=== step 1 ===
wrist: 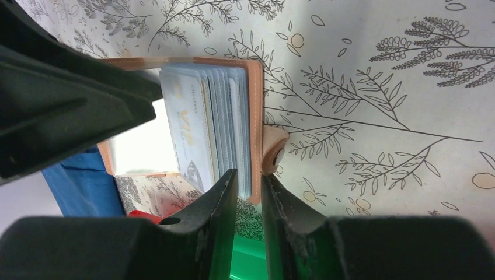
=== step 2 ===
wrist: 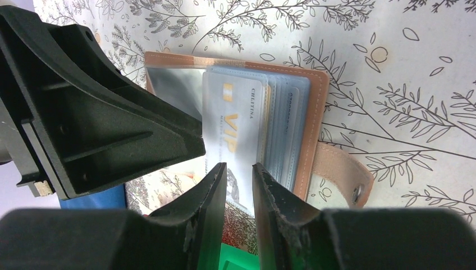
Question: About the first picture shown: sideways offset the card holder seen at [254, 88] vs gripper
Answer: 4 millimeters right

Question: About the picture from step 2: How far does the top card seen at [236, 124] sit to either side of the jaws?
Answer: 2 millimeters left

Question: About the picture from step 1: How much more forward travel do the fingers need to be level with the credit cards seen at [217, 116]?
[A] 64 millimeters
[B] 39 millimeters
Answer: [B] 39 millimeters

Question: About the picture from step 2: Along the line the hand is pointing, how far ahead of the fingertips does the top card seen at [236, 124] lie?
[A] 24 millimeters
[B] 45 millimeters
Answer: [A] 24 millimeters

